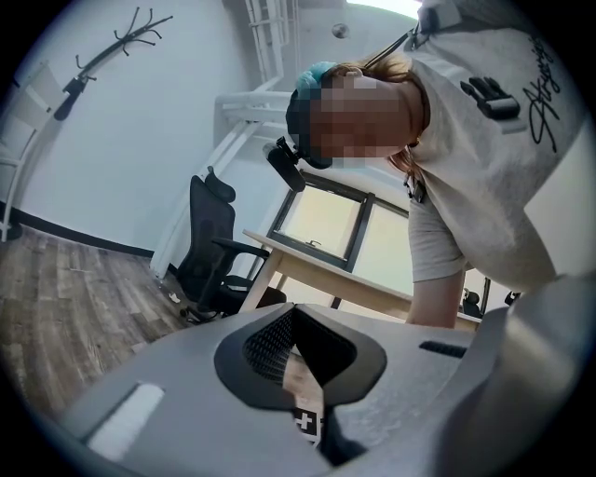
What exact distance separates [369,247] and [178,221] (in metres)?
2.067

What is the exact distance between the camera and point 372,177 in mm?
1328

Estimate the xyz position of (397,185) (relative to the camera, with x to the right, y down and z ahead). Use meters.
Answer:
(1.083, -0.509, 1.283)

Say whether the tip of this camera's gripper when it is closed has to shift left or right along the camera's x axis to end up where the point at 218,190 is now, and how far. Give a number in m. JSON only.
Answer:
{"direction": "left", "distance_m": 0.589}

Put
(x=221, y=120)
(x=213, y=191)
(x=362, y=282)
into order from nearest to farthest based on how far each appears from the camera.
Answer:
(x=362, y=282) → (x=213, y=191) → (x=221, y=120)

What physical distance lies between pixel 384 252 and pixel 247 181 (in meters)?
1.739

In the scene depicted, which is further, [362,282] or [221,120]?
[221,120]

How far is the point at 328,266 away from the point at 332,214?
1.292 meters

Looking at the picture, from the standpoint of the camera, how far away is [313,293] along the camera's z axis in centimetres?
138.8

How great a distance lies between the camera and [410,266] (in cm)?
139.7

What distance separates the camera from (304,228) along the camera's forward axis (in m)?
1.613

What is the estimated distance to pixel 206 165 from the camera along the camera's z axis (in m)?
1.258

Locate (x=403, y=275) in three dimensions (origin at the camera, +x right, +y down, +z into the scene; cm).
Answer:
(125.9, 49.6, 138.3)

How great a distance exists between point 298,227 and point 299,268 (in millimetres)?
1179

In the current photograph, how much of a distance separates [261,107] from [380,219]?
1.935m

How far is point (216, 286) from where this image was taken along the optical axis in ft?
1.581

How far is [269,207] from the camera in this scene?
1.322 m

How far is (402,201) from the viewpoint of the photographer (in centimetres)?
139.5

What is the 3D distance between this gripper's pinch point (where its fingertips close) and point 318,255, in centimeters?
139.2

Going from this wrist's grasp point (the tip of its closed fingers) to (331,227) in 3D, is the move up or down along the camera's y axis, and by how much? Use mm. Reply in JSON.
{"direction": "up", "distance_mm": 115}

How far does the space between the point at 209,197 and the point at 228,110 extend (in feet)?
4.719

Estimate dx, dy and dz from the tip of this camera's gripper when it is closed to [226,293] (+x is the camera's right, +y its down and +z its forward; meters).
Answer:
(-0.295, 0.198, 0.411)

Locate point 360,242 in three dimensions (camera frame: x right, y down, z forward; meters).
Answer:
(0.687, 0.102, 1.419)

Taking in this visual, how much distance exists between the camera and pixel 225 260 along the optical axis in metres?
0.490

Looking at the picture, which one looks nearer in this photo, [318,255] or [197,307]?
[197,307]

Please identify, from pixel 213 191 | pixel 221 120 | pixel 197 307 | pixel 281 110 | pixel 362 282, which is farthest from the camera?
pixel 221 120
